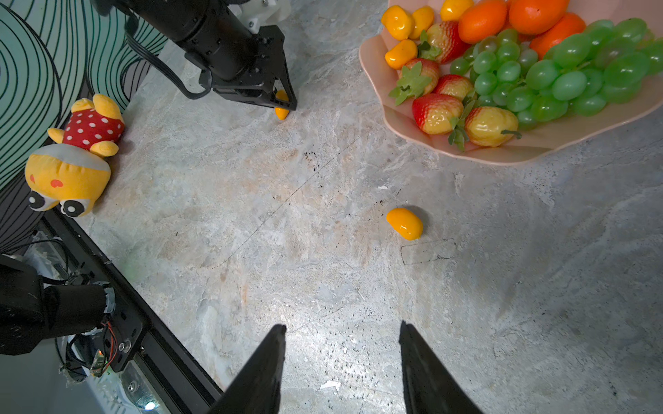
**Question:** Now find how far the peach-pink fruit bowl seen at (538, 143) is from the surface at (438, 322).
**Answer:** 7 inches

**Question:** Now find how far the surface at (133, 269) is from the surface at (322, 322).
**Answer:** 13 inches

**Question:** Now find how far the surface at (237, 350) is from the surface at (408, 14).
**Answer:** 16 inches

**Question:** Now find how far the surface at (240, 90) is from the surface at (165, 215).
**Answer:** 10 inches

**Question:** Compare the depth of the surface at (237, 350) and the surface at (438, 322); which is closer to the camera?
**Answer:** the surface at (438, 322)

